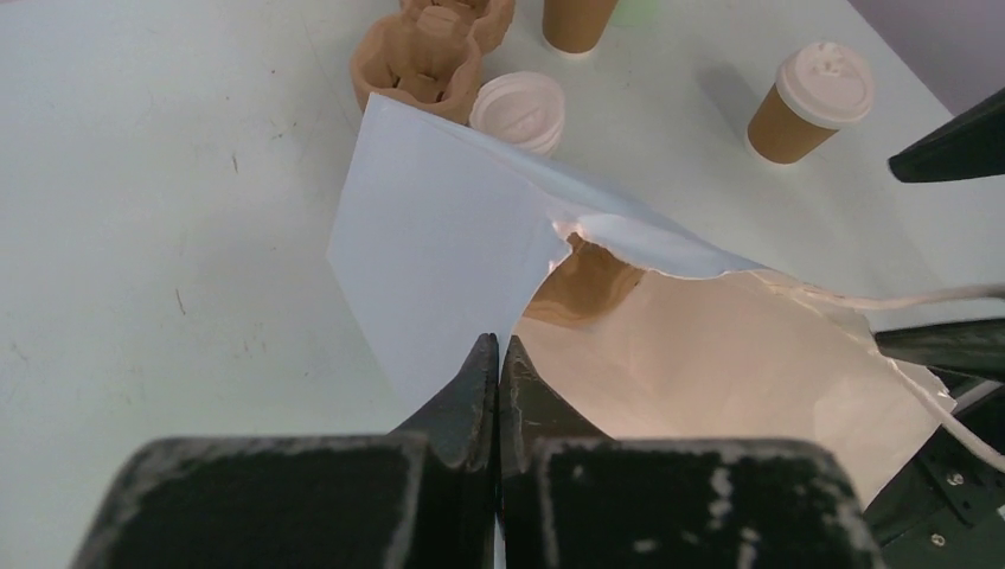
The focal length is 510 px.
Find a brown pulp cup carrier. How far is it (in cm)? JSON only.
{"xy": [416, 58], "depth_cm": 48.5}
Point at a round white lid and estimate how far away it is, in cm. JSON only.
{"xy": [825, 82], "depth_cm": 46.4}
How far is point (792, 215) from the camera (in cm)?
52.4
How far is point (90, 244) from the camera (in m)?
0.430
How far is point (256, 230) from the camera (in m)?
0.451
